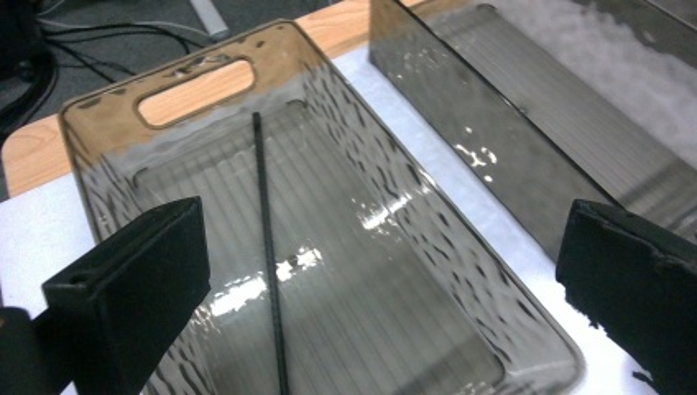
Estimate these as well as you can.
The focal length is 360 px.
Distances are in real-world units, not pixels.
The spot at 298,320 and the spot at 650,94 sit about 31.4cm from each other.
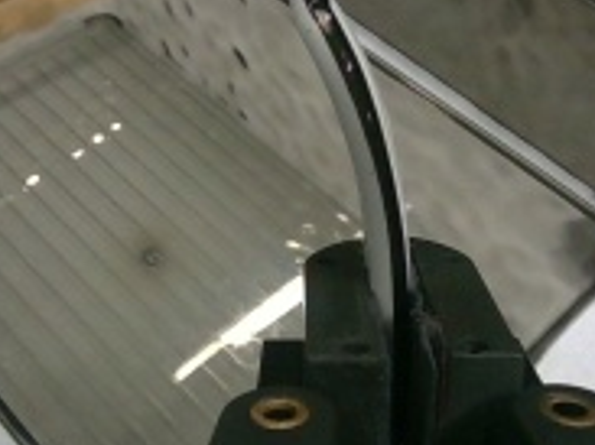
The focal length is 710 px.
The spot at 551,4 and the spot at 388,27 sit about 9.0cm from each other.
